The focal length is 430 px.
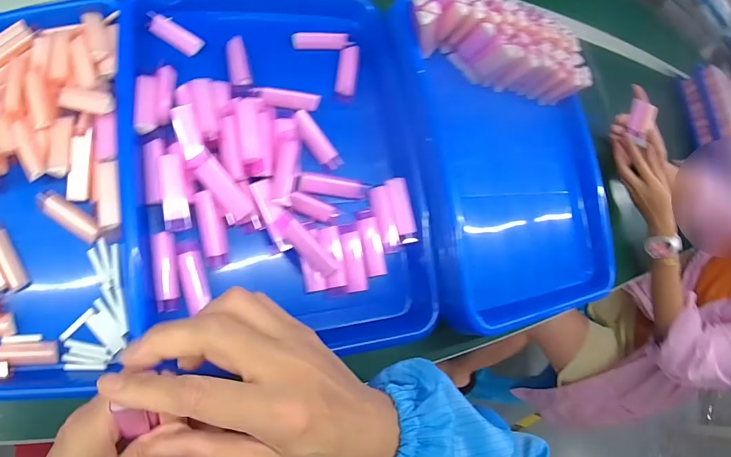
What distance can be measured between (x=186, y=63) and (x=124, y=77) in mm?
59

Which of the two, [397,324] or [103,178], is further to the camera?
[397,324]

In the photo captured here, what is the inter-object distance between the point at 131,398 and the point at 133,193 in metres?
0.16

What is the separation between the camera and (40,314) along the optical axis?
0.793 feet

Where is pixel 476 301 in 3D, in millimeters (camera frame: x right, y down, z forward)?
(96, 60, 349)

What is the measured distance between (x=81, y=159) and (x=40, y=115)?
52 millimetres

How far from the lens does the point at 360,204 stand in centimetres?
37.4

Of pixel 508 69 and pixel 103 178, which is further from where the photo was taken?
pixel 508 69

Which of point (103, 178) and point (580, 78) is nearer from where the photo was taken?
point (103, 178)

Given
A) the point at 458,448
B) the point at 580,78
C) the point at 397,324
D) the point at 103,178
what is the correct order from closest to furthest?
1. the point at 458,448
2. the point at 103,178
3. the point at 397,324
4. the point at 580,78

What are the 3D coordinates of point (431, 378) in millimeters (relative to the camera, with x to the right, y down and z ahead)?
(46, 96, 263)

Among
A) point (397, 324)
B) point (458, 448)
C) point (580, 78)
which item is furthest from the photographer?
point (580, 78)

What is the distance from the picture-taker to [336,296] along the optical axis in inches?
13.61

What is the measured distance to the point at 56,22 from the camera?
25.0cm

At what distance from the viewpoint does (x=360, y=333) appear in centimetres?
35.3

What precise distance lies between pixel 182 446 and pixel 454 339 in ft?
0.93

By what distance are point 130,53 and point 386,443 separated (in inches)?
13.17

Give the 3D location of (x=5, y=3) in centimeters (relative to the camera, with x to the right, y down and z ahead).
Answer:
(-33.0, -23.4, 25.6)

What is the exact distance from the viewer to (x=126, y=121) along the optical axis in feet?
0.89

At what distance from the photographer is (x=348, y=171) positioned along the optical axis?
0.36m

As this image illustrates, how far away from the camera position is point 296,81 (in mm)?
364

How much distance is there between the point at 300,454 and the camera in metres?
0.17

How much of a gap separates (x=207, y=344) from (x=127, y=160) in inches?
6.84
